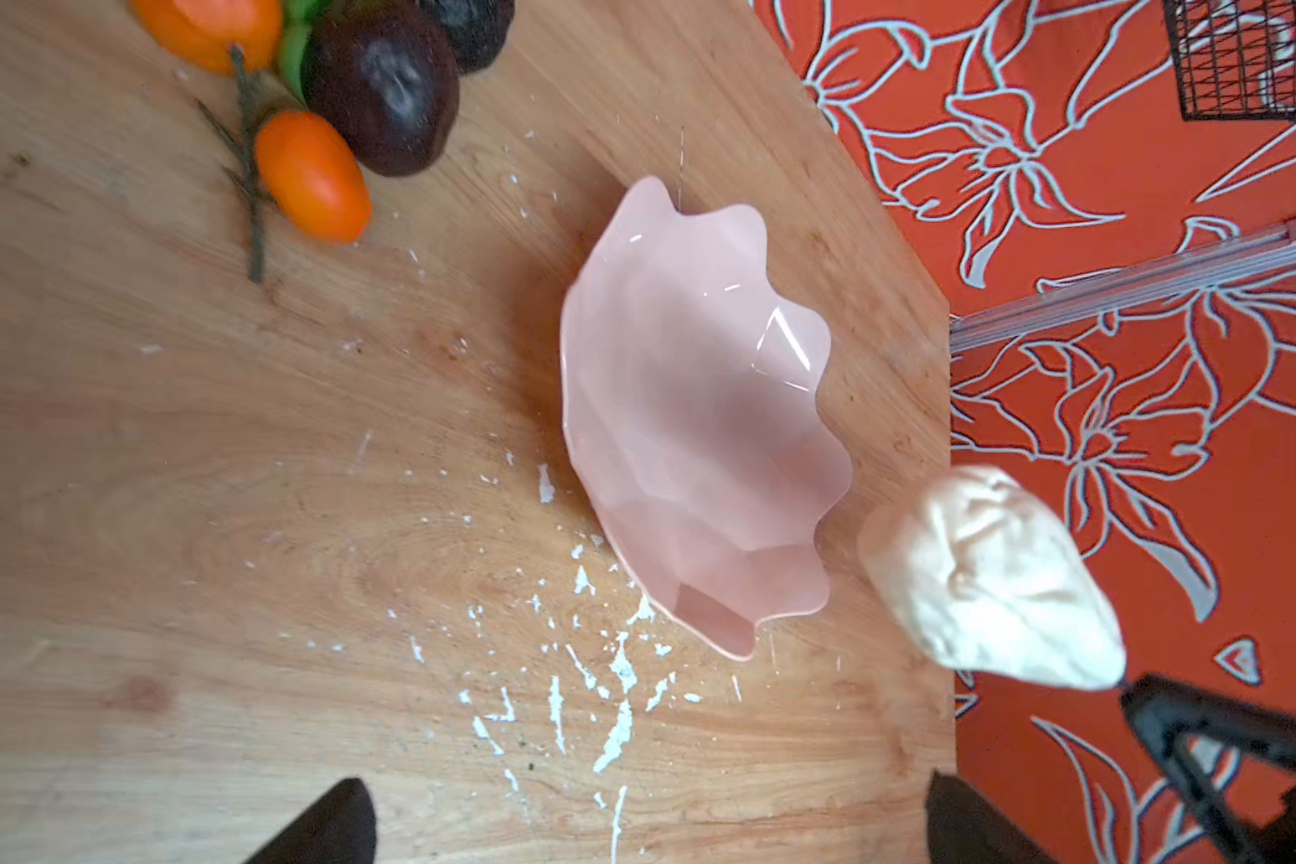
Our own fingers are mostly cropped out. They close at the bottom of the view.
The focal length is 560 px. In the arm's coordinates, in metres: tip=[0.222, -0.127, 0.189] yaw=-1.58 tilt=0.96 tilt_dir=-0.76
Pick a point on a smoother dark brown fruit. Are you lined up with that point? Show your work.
Smoother dark brown fruit: at (379, 75)
Spot straight below the gripper: (319, 685)
Error right in the image ≈ -0.013 m, after correcting for the viewing angle (in raw pixels, the point is right of the landing spot)
Error up in the image ≈ 0.211 m
Image right, in the arm's axes = (cos(yaw), sin(yaw)) = (cos(-1.58), sin(-1.58)) = (-0.009, -1.000)
Image up, in the arm's axes = (-sin(yaw), cos(yaw)) = (1.000, -0.009)
Move = error right × image right + error up × image up = -0.013 × (-0.009, -1.000) + 0.211 × (1.000, -0.009) = (0.211, 0.011) m
New position = tip + move = (0.222, -0.127) + (0.211, 0.011) = (0.433, -0.116) m
Distance to move = √(0.211² + 0.011²) = 0.211 m
Lined up (within 0.02 m)? 0.211 ≥ 0.02, so no
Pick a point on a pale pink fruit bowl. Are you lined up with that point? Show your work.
Pale pink fruit bowl: at (715, 469)
Spot straight below the gripper: (319, 685)
Error right in the image ≈ 0.238 m
Error up in the image ≈ 0.111 m
Image right, in the arm's axes = (cos(yaw), sin(yaw)) = (cos(-1.58), sin(-1.58)) = (-0.009, -1.000)
Image up, in the arm's axes = (-sin(yaw), cos(yaw)) = (1.000, -0.009)
Move = error right × image right + error up × image up = 0.238 × (-0.009, -1.000) + 0.111 × (1.000, -0.009) = (0.109, -0.239) m
New position = tip + move = (0.222, -0.127) + (0.109, -0.239) = (0.331, -0.366) m
Distance to move = √(0.109² + (-0.239)²) = 0.263 m
Lined up (within 0.02 m)? 0.263 ≥ 0.02, so no
